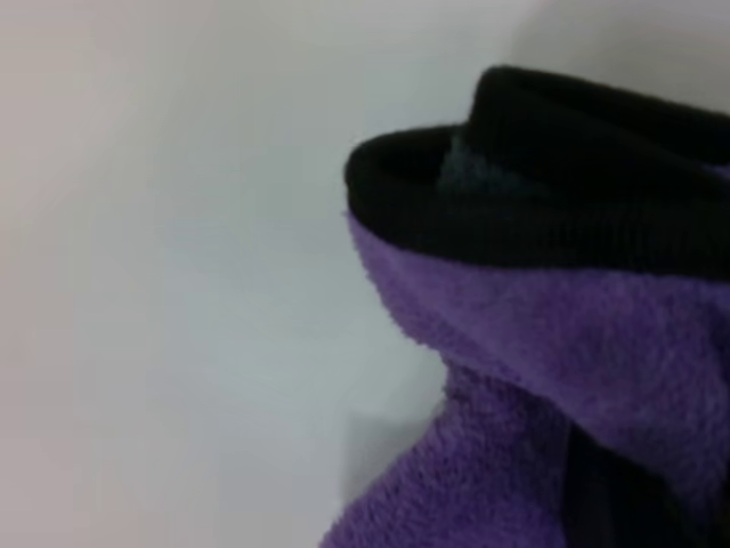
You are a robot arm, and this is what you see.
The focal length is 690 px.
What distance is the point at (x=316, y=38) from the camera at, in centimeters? It's roughly 15.2 cm from the lens.
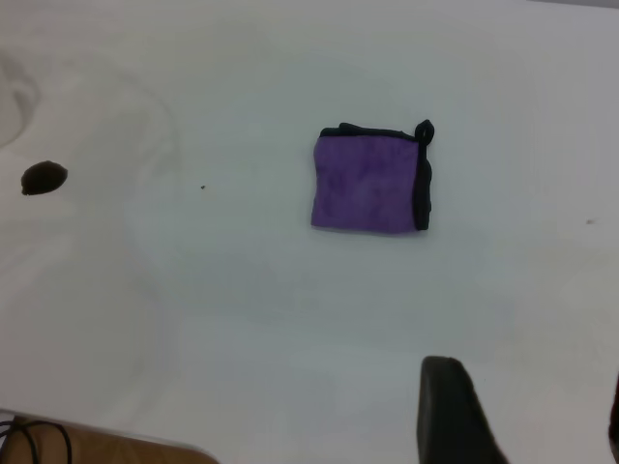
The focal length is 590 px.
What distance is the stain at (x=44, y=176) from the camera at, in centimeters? It's roughly 60.4 cm from the lens.
